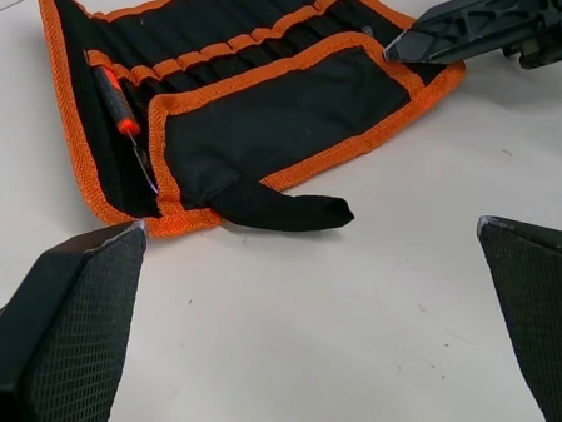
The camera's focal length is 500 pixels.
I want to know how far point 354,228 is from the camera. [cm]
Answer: 21.3 cm.
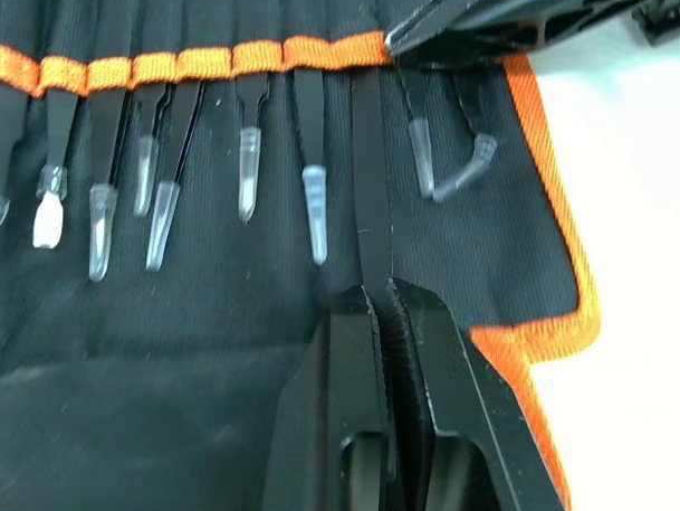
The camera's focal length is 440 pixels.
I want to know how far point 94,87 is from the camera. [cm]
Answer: 12.8 cm.
